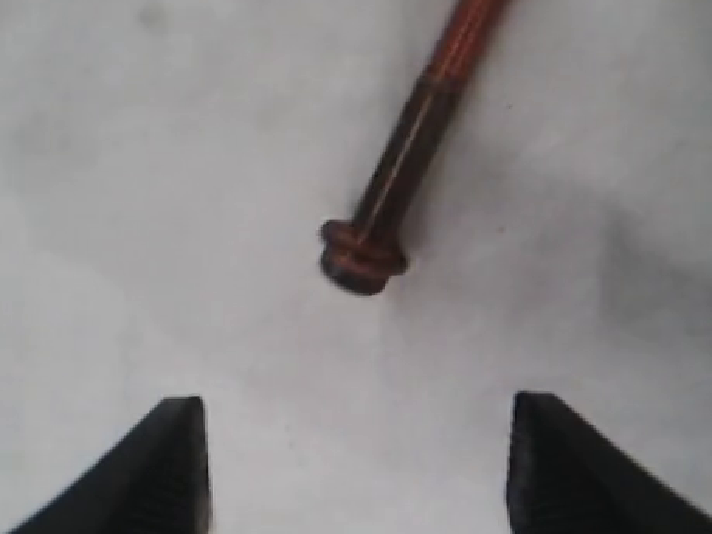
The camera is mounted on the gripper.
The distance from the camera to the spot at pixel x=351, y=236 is 16.6 cm.
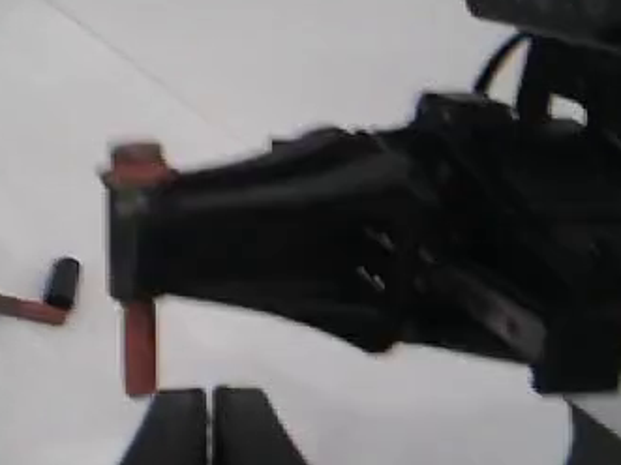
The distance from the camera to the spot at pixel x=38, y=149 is 63.4 cm.
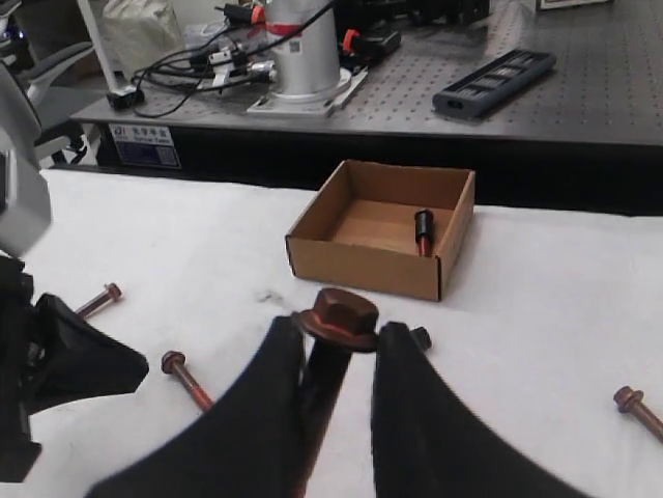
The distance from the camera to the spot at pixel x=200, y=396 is 39.9 cm.
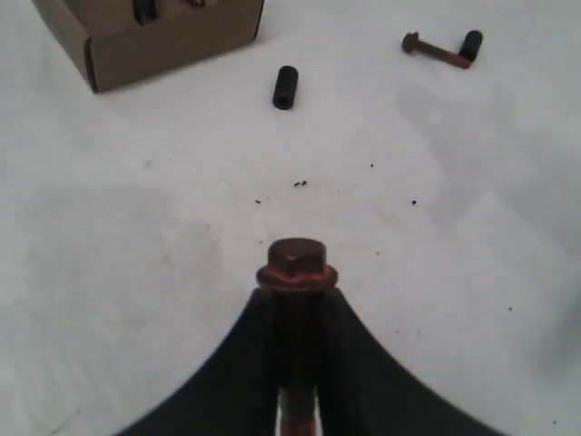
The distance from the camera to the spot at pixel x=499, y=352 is 32.6 cm.
